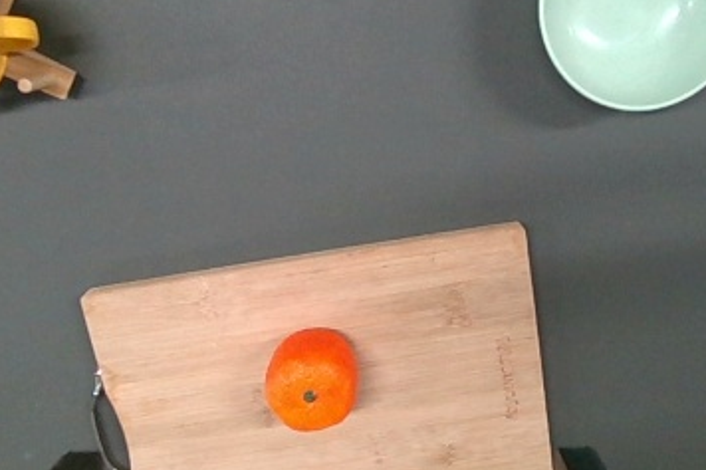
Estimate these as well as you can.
1. Claim one says the wooden board at (441, 443) is the smaller object; claim two says the orange at (312, 369) is the smaller object. Which is wrong, claim two or claim one?
Claim one
2. If the wooden board at (441, 443) and the orange at (312, 369) were moved into a crowded drawer, which would need the smaller clear patch, the wooden board at (441, 443) or the orange at (312, 369)?
The orange
